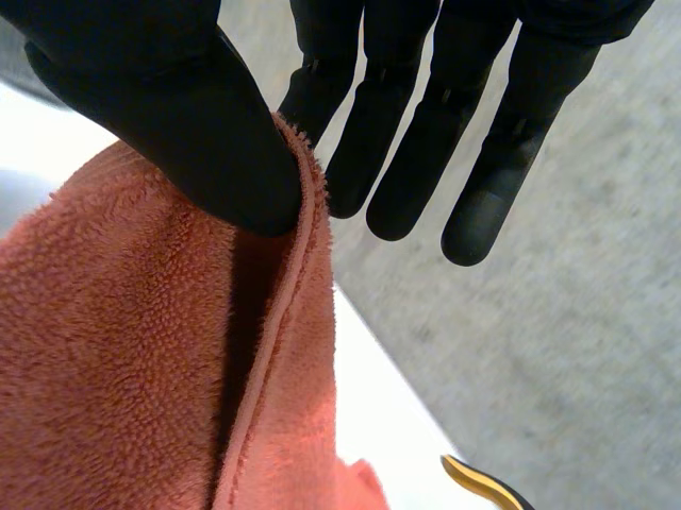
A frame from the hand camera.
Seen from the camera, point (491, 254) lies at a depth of 62.0 cm.
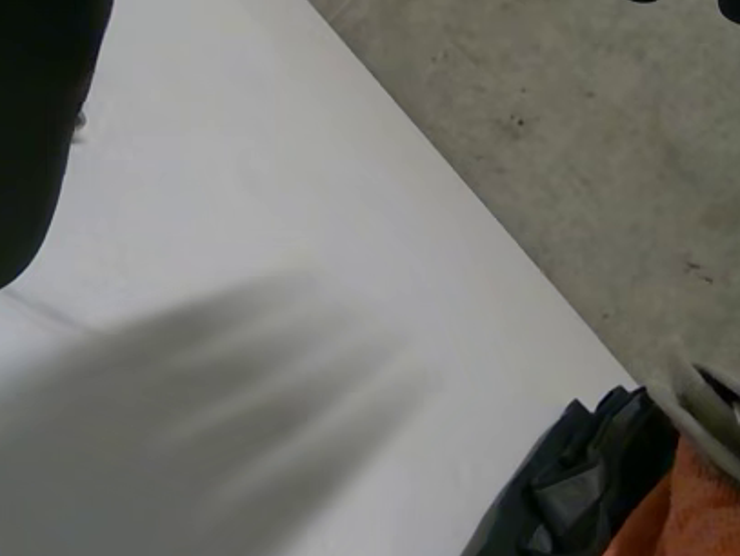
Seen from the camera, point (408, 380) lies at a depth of 35.5 cm.
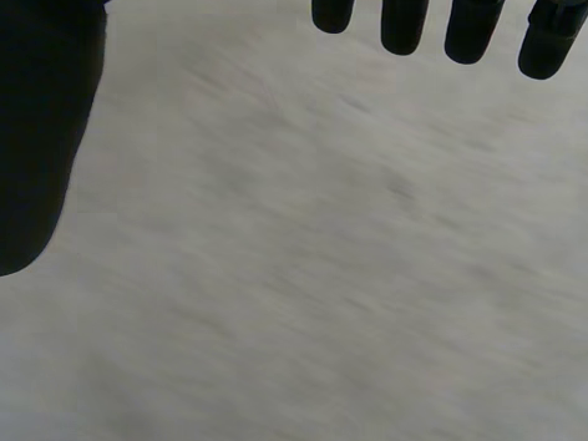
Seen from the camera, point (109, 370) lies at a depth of 54.9 cm.
